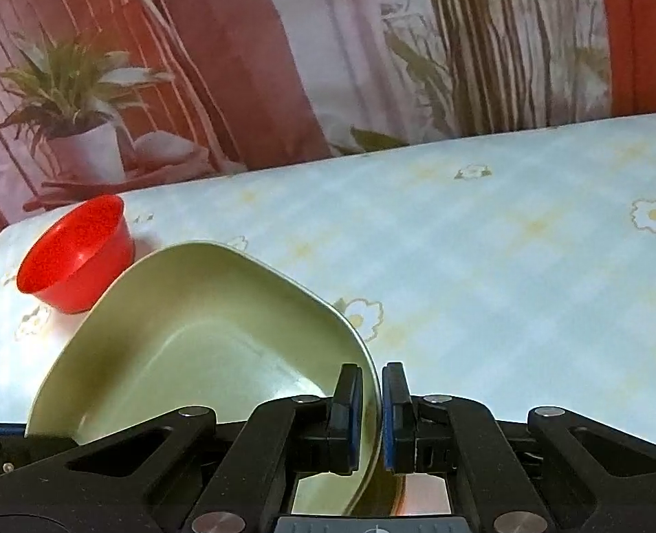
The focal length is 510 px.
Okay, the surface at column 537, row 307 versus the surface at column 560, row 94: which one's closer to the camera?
The surface at column 537, row 307 is nearer.

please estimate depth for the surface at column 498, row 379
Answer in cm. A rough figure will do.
About 23 centimeters.

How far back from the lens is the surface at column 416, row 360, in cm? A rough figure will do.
The surface at column 416, row 360 sits about 26 centimeters away.

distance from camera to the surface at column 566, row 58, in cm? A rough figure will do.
38 centimeters.

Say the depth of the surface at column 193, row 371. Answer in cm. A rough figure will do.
21 centimeters, roughly.

